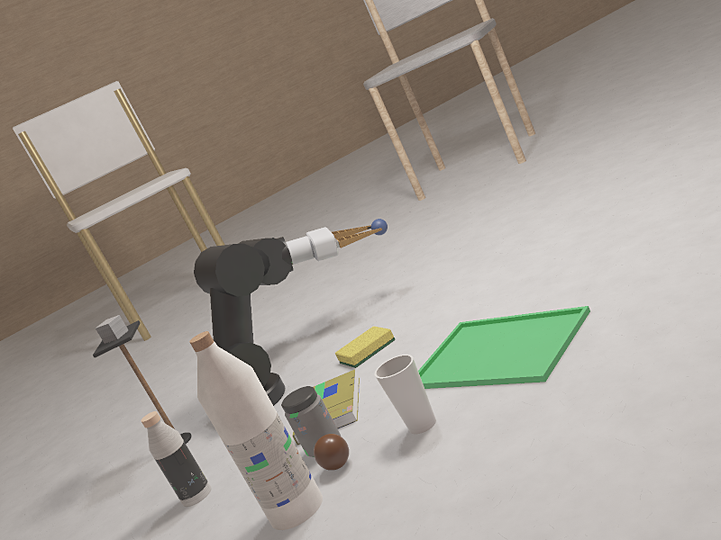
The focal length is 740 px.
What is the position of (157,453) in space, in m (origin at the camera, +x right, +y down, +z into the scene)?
(-0.346, 0.312, 1.263)

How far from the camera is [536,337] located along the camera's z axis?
1289 mm

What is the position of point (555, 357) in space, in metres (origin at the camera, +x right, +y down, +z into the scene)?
(0.311, 0.140, 1.183)

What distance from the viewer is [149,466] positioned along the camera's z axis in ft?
5.041

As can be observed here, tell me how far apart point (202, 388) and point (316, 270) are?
1.381 meters

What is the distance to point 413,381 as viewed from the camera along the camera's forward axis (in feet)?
3.761

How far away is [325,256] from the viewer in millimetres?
1711

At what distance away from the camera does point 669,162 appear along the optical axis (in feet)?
6.041

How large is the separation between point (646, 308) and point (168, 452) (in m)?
0.836

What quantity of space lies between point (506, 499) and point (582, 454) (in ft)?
0.373

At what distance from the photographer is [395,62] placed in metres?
2.878

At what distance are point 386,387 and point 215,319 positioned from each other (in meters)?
0.516

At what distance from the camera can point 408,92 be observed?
291.0cm

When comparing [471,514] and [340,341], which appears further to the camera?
[340,341]

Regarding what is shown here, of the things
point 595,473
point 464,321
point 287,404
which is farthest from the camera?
point 464,321

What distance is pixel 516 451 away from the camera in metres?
1.016

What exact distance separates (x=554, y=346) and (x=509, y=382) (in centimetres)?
10.9

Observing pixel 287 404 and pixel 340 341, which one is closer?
pixel 287 404

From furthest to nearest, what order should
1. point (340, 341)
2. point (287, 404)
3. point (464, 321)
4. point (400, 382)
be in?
point (340, 341) → point (464, 321) → point (287, 404) → point (400, 382)

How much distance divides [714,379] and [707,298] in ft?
0.766

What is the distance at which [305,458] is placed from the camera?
1.268m

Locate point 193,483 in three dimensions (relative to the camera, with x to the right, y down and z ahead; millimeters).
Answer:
(-289, 370, 1286)
